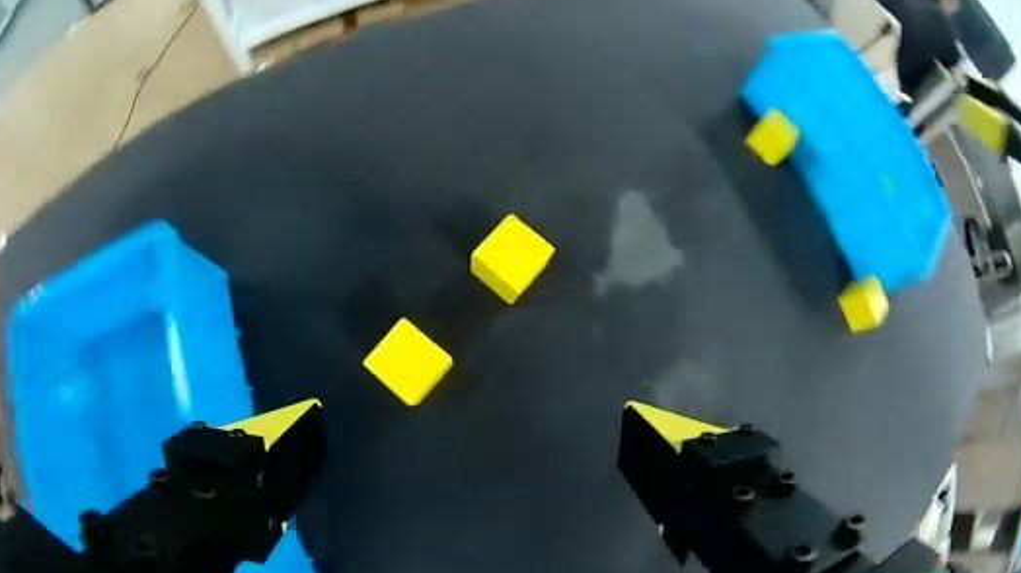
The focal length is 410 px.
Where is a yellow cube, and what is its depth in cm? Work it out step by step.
Location: (515, 254)
Opposite edges: (487, 237), (533, 277)
Size in pixels = √((533 - 487)² + (277 - 237)²) = 61 px
True size ≈ 3.0 cm
Distance = focal length × true size / size in pixels = 410 × 3.0 / 61 = 20.2 cm
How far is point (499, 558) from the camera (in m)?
0.176
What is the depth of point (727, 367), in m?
0.214
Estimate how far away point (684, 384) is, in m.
0.211
